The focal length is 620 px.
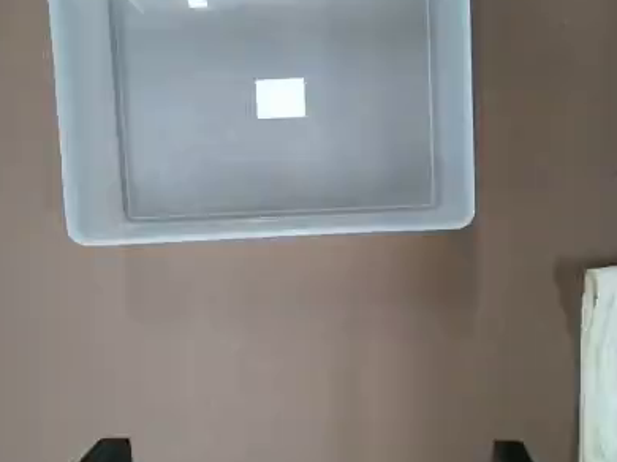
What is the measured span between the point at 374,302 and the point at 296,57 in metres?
0.242

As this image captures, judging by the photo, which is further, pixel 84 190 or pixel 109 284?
pixel 109 284

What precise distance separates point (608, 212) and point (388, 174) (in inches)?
8.48

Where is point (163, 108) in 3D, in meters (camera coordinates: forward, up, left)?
(0.588, 0.114, 0.135)

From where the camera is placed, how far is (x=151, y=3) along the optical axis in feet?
1.911

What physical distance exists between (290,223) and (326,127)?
0.111m

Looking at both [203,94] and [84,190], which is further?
[203,94]

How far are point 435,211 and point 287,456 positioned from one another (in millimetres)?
280

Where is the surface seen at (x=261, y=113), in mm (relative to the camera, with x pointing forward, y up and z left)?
(584, 110, 43)

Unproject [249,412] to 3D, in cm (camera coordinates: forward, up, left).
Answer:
(59.9, -17.7, 5.7)

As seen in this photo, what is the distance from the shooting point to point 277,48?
0.579 metres

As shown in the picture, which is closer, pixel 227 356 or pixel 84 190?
pixel 84 190

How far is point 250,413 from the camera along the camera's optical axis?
599mm

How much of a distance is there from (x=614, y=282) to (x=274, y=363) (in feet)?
1.097

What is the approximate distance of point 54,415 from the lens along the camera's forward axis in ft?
1.994

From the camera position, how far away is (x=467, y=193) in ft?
1.584

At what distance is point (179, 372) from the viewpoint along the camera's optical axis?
600mm

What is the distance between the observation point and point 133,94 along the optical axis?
589mm

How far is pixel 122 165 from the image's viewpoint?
59.3 cm

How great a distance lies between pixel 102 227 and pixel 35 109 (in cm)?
14.1

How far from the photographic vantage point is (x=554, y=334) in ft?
1.908
